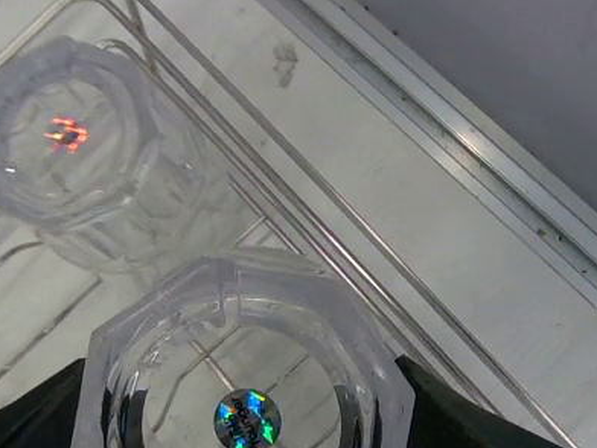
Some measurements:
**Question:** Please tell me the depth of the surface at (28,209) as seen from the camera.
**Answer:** 18.5 cm

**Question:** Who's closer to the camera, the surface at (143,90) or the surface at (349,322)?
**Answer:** the surface at (349,322)

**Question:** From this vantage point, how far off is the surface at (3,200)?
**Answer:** 18.6 cm

